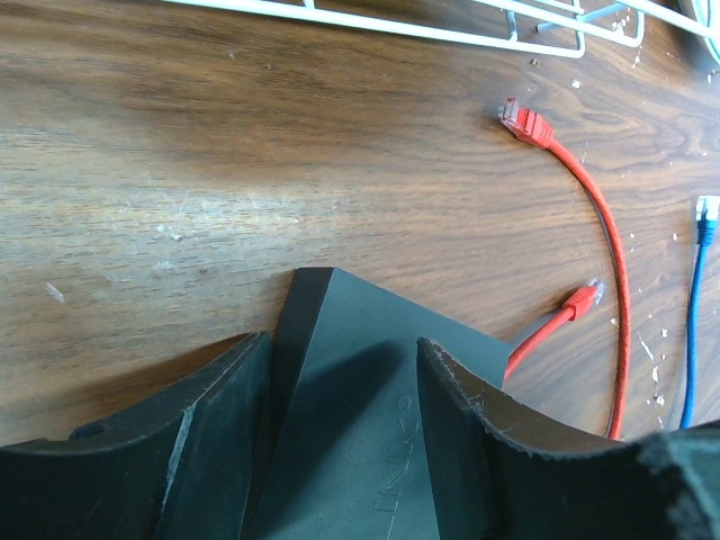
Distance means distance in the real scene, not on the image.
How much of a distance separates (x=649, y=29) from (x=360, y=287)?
0.356 metres

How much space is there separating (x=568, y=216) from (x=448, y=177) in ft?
0.349

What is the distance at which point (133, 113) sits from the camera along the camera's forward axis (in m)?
0.128

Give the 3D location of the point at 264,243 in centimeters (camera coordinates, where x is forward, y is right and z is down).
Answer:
(15.3, -3.6, -1.0)

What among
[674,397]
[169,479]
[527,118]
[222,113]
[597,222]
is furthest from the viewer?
[674,397]

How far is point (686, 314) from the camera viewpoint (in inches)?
15.12

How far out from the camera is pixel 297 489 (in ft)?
0.427

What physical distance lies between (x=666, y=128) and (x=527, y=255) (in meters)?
0.225

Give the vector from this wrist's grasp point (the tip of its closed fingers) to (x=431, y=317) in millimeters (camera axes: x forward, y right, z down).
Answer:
(14, 32, -8)

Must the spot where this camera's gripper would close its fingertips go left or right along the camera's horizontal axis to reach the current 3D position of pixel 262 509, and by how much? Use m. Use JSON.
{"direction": "left", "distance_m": 0.022}

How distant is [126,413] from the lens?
0.083 m

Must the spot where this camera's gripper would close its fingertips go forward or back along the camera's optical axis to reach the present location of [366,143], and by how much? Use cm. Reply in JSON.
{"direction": "forward", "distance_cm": 3.0}

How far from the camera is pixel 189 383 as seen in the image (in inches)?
3.94

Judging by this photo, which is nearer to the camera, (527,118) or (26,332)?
(26,332)

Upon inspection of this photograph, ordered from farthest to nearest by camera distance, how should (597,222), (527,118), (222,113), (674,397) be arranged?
(674,397), (597,222), (527,118), (222,113)

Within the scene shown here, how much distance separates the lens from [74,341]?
0.394ft

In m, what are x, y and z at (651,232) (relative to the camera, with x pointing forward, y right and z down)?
(0.340, 0.223, -0.032)

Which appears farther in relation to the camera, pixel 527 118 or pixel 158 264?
pixel 527 118

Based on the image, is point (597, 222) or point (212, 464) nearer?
point (212, 464)

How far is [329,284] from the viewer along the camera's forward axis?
0.137 metres

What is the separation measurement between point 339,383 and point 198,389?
0.171 ft

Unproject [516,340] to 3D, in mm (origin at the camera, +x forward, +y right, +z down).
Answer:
(238, 81, 36)

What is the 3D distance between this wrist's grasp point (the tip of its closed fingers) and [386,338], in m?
0.015

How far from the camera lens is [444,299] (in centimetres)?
20.5

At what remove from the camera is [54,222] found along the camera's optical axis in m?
0.117

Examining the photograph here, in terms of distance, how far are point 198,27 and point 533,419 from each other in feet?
0.486
